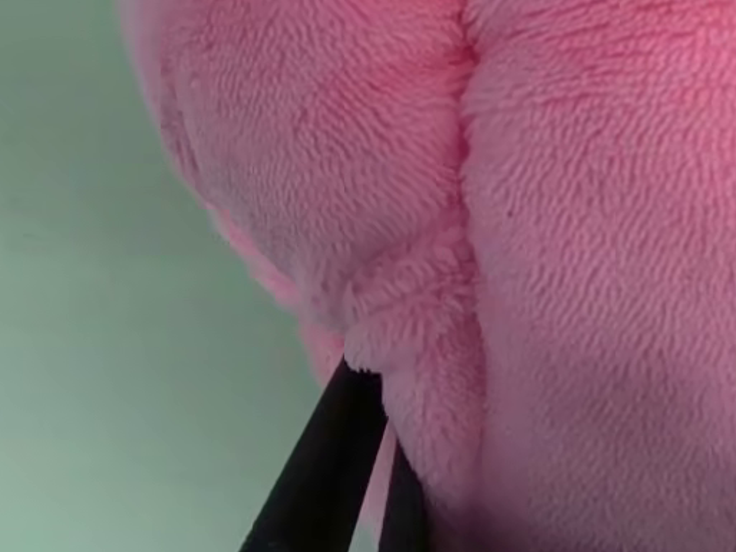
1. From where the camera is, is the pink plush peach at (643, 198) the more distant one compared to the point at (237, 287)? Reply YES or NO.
NO
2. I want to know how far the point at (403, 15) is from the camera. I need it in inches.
~3.4in
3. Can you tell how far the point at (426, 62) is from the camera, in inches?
~3.4in
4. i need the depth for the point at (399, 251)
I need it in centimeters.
~9.2cm
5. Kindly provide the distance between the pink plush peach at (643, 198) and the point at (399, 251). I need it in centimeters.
~2.6cm
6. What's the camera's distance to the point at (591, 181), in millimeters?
~77mm
